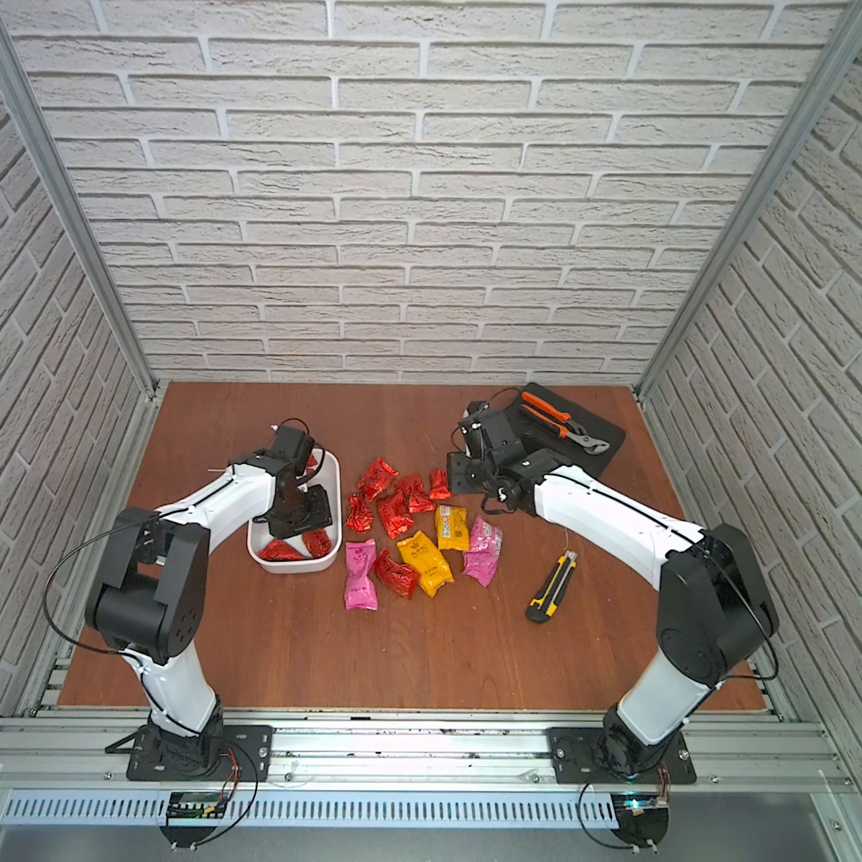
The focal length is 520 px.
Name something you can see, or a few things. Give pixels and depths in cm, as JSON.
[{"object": "pink tea bag", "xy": [360, 585], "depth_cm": 87.4}, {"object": "red tea bag box", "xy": [394, 510], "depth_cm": 98.7}, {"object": "red tea bag held", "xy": [358, 518], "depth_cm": 98.1}, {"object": "red tea bag in box", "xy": [378, 477], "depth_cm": 103.6}, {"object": "red tea bag under fingers", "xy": [411, 487], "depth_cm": 102.1}, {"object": "small red tea bag", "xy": [404, 580], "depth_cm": 89.2}]
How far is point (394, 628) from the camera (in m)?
0.88
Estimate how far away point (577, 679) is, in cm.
83.0
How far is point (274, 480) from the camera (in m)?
0.68
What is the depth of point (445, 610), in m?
0.90
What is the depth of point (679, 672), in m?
0.51
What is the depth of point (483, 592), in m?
0.92
